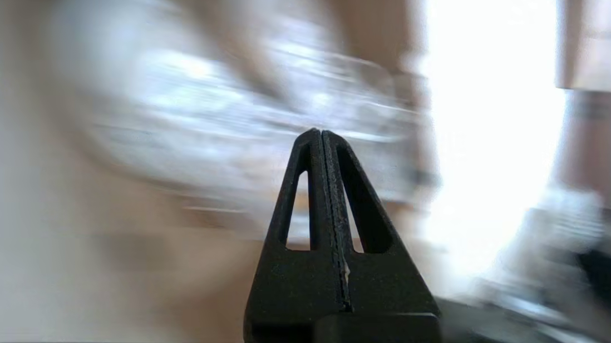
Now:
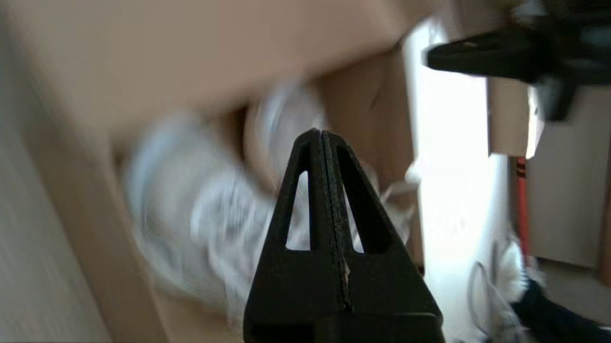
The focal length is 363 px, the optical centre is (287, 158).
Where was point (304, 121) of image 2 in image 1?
out of view
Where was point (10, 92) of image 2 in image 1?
out of view
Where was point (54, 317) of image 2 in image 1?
[9, 175]
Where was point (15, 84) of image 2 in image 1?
out of view
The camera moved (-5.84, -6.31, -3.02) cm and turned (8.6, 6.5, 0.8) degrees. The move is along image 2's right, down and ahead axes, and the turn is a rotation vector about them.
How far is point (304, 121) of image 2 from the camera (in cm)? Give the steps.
Match in image 1: out of view, so can't triangulate
Depth by eye ~ 36.6 cm
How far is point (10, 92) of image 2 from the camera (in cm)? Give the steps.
Match in image 1: out of view, so can't triangulate
Depth by eye ~ 23.4 cm
